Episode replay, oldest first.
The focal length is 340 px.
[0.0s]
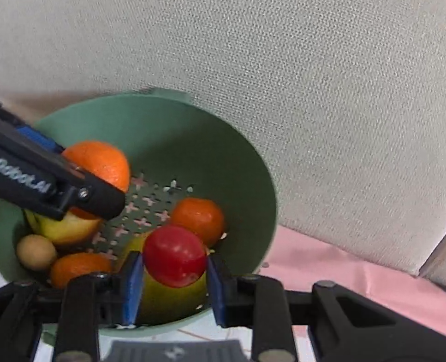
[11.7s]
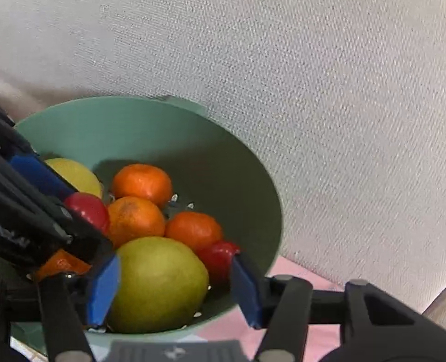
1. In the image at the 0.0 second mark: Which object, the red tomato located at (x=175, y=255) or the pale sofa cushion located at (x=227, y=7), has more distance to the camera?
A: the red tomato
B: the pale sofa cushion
B
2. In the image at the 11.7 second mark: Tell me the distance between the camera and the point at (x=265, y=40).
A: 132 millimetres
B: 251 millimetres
B
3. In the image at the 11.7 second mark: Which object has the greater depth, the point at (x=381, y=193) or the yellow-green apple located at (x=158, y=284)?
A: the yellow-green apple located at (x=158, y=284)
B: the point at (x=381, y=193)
B
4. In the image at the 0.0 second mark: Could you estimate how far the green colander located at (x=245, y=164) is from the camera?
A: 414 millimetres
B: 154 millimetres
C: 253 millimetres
C
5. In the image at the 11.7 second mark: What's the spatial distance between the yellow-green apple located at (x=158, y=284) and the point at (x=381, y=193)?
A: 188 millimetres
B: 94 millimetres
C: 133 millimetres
A
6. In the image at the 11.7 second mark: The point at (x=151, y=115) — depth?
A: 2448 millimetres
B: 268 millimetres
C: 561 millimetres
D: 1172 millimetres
B
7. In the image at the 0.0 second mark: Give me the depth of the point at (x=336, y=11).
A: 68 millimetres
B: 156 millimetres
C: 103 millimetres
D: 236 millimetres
D
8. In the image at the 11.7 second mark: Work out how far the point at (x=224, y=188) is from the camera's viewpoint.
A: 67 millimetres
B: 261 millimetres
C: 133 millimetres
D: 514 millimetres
B
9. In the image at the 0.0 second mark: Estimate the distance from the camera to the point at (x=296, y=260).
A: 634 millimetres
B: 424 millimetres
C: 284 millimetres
C
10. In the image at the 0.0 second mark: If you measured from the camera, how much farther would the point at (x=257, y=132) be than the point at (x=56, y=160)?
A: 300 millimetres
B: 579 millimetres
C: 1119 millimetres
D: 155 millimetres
D
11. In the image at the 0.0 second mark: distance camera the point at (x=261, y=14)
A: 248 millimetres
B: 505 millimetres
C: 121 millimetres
A
